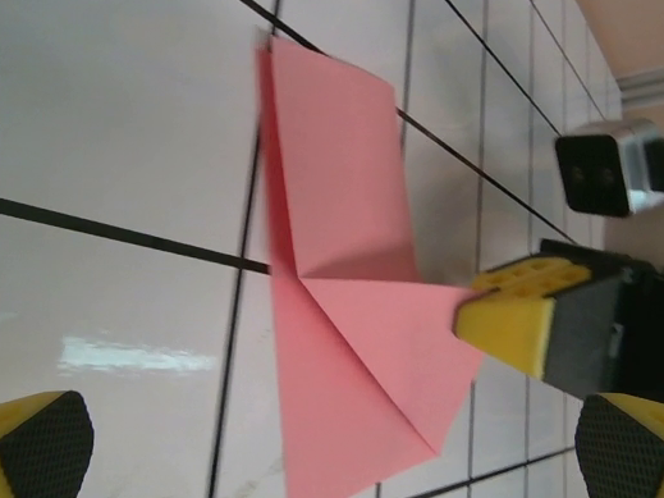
Q1. Can you tell me which is farther away, the spot at [58, 444] or the spot at [8, 343]?
A1. spot at [8, 343]

Q2. When you look at this photo, can you tell me which of the two, the spot at [294, 410] or the spot at [609, 250], is positioned farther away from the camera that took it?
A2. spot at [609, 250]

Q3. Check: the spot at [512, 74] nearer than 100 cm to camera?
A3. Yes

Q4. So how far away from us is the spot at [21, 432] in this picture (cm)? Number only.
A4. 7.6

Q5. what is distance of the spot at [511, 114] to the camera
I need it in cm. Number only.
A5. 40.3

